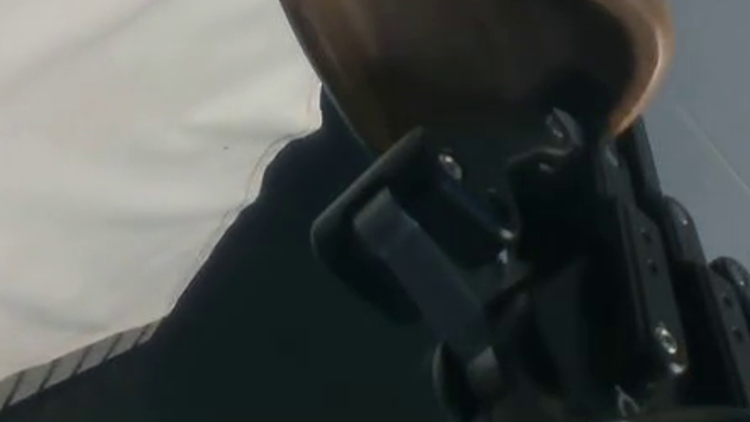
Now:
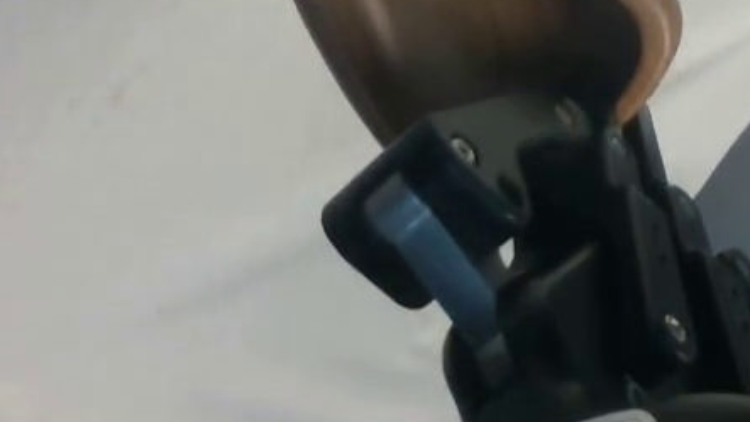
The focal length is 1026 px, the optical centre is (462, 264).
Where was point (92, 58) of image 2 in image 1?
out of view
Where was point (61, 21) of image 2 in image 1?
out of view
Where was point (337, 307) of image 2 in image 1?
[118, 92]
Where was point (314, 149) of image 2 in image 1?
out of view
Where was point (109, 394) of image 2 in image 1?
out of view
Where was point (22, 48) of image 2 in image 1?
out of view
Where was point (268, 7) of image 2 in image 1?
out of view
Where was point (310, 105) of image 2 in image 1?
out of view
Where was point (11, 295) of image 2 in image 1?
out of view
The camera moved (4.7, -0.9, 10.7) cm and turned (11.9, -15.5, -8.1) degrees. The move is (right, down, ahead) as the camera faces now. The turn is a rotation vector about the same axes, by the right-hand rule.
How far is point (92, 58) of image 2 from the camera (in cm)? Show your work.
In image 1: out of view, so can't triangulate
Estimated depth: about 38.2 cm
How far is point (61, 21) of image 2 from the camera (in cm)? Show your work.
In image 1: out of view, so can't triangulate
Estimated depth: about 36.2 cm
